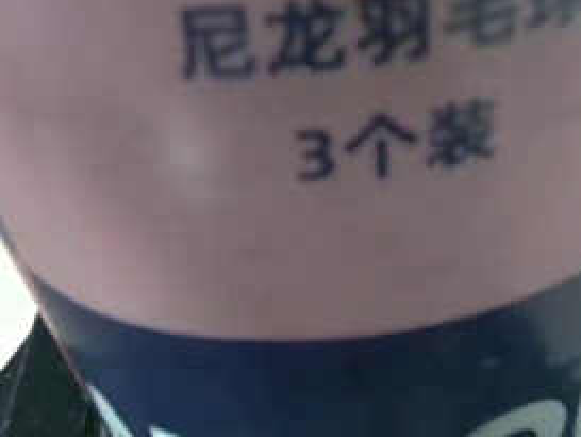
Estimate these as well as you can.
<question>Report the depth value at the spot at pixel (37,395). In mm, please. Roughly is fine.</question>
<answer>65</answer>
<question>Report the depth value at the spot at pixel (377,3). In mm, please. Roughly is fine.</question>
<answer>34</answer>
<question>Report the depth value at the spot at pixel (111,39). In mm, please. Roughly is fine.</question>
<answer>36</answer>
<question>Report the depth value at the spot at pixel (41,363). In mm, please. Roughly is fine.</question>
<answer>68</answer>
